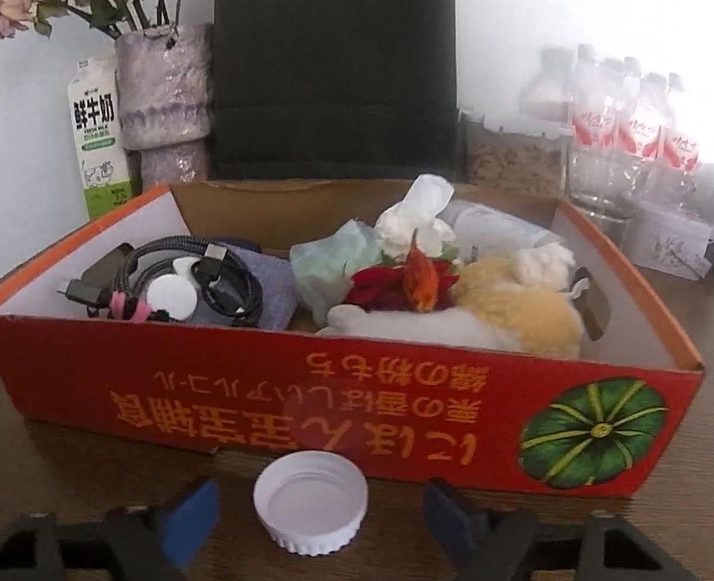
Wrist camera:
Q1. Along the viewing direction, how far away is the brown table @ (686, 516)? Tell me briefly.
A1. 149mm.

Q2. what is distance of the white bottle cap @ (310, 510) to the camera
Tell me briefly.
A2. Around 147mm.

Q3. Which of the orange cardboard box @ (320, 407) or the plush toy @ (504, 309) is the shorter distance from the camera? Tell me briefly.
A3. The orange cardboard box, by the look of it.

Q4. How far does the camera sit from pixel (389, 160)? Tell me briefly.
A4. Roughly 450mm from the viewpoint.

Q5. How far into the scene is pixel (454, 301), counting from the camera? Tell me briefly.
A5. Approximately 220mm.

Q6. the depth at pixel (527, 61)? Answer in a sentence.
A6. The depth is 477mm.

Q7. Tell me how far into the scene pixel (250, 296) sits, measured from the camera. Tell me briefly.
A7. Estimated at 266mm.

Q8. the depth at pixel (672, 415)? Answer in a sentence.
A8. I'd say 137mm.

